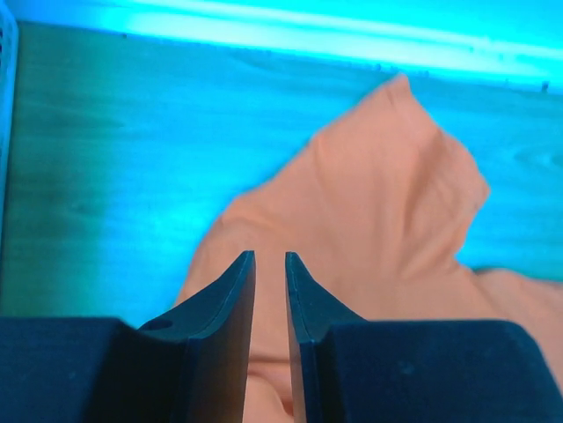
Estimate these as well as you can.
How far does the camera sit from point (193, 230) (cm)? About 28.5 centimetres.
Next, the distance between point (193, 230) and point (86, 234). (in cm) About 8.7 centimetres.
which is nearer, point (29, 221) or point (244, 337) Point (244, 337).
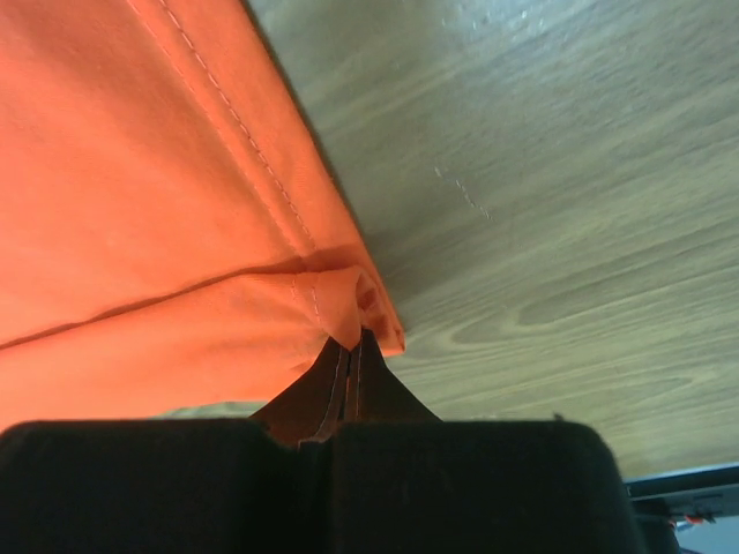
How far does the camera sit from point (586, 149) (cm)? About 10.6 centimetres.
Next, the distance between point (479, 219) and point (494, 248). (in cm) About 1.2 centimetres.
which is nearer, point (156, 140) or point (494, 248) Point (156, 140).
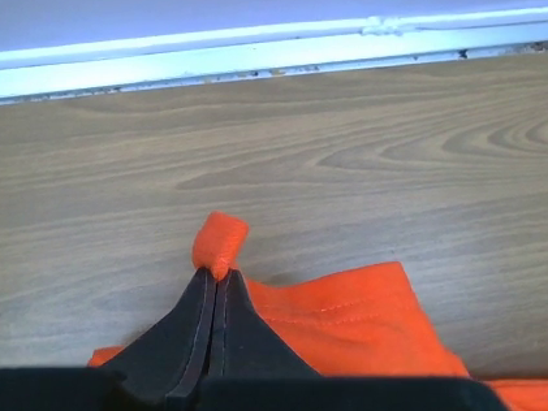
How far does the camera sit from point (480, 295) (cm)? About 35.7 centimetres.
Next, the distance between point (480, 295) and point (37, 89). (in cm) About 33.7 centimetres.
